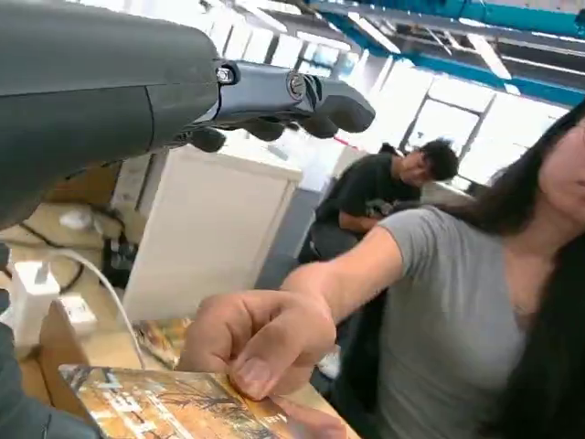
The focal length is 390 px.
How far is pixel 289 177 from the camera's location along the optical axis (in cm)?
53.8

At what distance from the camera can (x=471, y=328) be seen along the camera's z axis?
0.572 m

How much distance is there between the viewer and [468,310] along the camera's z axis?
22.75 inches

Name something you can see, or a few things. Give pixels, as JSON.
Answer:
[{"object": "card", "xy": [154, 412]}]

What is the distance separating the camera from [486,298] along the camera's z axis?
577mm
